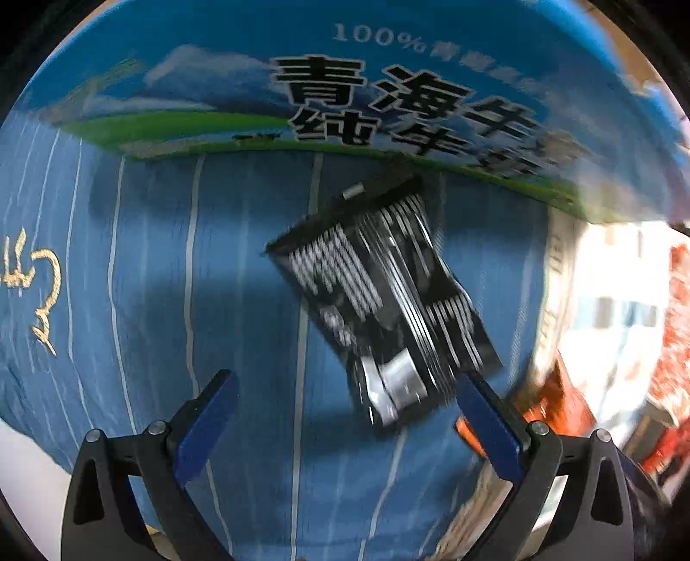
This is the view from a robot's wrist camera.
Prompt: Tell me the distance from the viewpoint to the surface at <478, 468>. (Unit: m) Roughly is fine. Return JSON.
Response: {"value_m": 0.15}

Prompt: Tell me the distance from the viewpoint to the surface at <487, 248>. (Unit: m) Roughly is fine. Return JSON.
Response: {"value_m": 0.12}

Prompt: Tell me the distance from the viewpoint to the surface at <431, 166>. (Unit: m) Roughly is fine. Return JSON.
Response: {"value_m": 0.12}

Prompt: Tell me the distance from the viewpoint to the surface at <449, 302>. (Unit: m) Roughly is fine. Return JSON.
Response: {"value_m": 0.13}

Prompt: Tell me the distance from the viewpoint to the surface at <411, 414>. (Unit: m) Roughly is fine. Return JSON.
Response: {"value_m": 0.13}

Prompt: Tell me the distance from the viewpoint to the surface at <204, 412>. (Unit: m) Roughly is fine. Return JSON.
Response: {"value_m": 0.07}

